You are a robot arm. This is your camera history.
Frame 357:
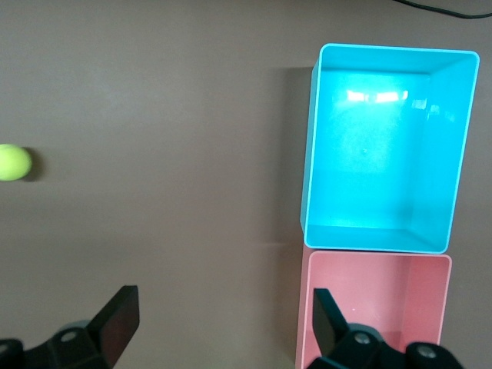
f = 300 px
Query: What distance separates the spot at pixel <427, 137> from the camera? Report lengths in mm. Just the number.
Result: 551
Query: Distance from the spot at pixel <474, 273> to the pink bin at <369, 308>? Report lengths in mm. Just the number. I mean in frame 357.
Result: 225
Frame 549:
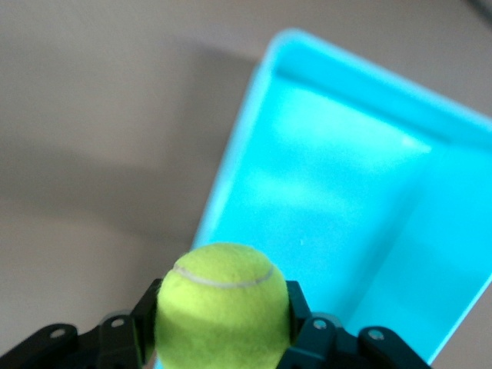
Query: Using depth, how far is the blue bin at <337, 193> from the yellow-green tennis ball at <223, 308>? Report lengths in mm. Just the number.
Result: 225
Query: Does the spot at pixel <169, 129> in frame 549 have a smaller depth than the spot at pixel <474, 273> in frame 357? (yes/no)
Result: yes
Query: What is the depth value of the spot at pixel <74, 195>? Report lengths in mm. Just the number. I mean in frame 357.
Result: 584
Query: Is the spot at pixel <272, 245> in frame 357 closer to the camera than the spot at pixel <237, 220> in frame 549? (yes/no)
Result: no
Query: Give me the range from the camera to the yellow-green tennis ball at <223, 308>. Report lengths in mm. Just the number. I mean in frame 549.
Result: 119
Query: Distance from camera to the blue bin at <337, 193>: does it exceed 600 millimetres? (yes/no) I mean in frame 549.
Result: no
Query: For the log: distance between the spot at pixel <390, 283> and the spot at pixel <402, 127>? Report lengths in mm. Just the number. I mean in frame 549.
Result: 174
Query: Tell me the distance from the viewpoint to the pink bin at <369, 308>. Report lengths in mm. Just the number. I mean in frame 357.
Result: 615
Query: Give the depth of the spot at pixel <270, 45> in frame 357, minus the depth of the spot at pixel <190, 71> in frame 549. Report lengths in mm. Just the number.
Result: 285
